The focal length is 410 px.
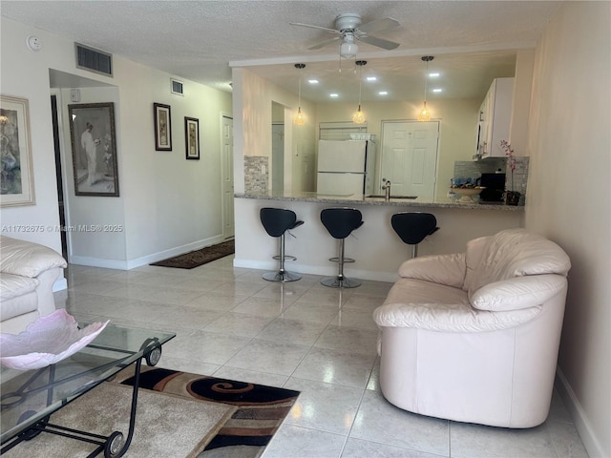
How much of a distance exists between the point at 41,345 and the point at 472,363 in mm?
2025

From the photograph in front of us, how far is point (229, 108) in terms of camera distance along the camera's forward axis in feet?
22.9

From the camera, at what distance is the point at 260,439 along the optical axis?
1.94 metres

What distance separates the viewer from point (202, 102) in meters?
6.15

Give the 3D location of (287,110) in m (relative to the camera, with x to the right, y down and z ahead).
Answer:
(-0.28, -1.90, 6.49)

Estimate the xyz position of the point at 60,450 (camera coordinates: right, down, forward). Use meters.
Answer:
(-1.11, 1.01, 1.84)

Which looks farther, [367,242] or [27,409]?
[367,242]

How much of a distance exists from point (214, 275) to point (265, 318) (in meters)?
1.57

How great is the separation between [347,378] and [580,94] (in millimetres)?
2156

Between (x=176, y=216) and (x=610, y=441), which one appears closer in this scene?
(x=610, y=441)

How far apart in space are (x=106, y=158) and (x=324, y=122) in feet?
13.6

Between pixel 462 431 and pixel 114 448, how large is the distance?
1636 mm

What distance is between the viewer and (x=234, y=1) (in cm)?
301

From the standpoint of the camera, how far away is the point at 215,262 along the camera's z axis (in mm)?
5469

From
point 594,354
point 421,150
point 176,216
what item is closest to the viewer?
point 594,354

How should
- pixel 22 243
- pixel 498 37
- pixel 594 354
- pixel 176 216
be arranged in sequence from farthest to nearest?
1. pixel 176 216
2. pixel 498 37
3. pixel 22 243
4. pixel 594 354

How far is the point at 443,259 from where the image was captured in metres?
3.02

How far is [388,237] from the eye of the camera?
4.60 meters

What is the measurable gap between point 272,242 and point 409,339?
10.4ft

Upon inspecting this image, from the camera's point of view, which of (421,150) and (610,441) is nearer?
(610,441)

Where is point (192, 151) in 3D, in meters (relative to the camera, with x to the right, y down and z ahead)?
(-1.67, -1.15, 6.00)

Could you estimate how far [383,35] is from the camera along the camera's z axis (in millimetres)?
3803

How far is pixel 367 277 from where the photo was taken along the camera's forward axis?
472 centimetres
